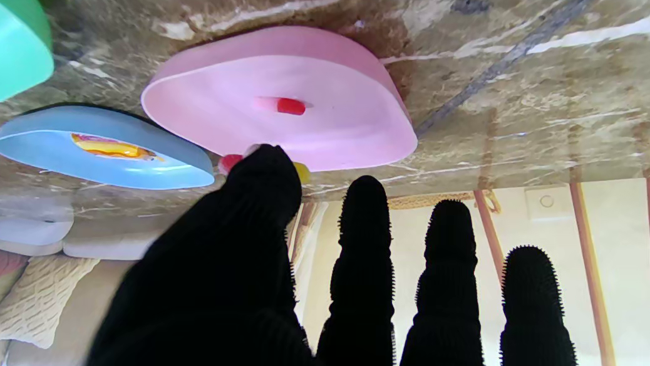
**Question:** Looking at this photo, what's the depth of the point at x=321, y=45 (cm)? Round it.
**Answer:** Approx. 14 centimetres.

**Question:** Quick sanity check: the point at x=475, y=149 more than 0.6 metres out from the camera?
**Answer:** No.

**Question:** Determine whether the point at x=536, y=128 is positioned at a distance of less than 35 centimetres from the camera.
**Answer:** Yes.

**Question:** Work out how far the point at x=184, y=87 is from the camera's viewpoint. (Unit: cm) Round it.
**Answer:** Approx. 17 centimetres.

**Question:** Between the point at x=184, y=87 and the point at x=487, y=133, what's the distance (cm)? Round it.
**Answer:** Approx. 20 centimetres.

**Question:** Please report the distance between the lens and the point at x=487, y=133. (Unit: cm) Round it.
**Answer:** Approx. 24 centimetres.

